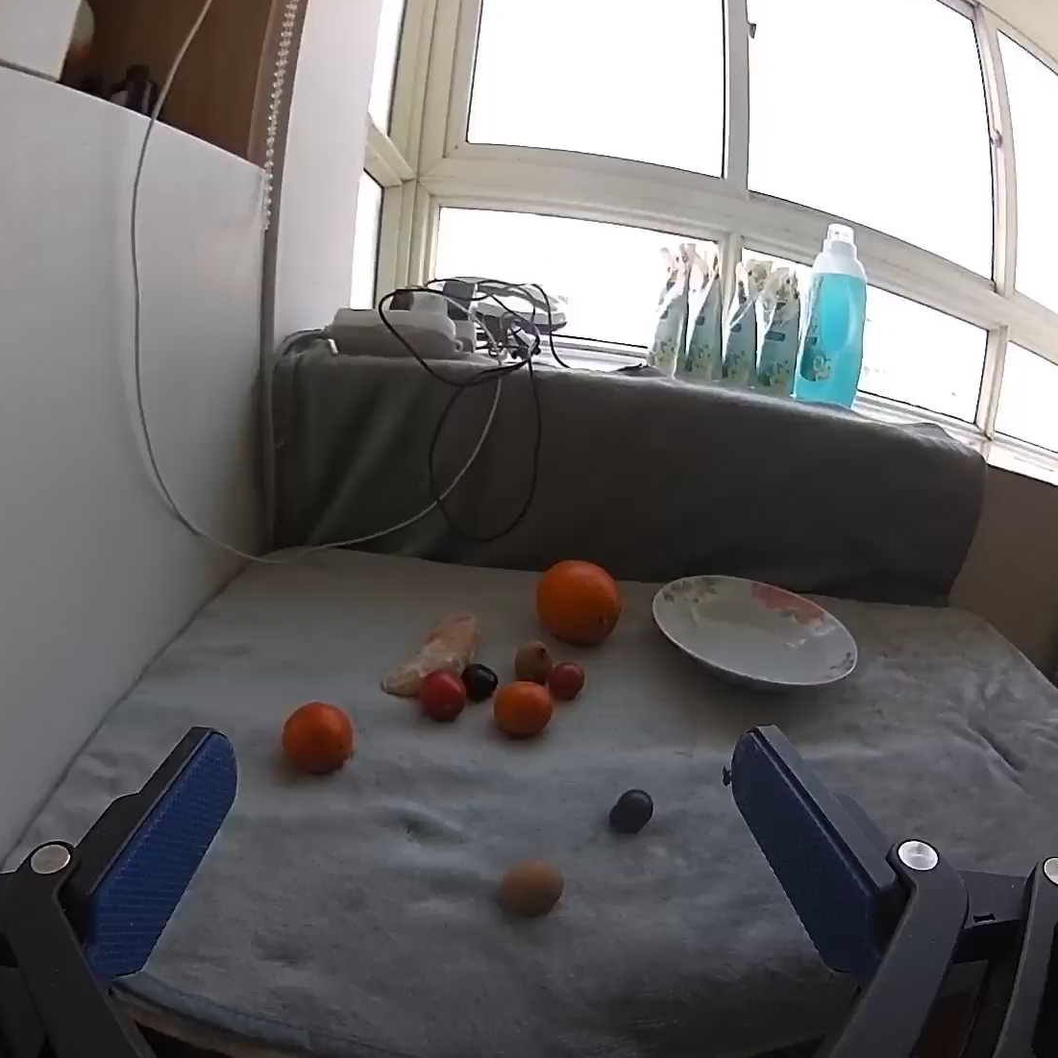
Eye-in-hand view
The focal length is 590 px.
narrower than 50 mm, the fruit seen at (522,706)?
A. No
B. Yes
B. Yes
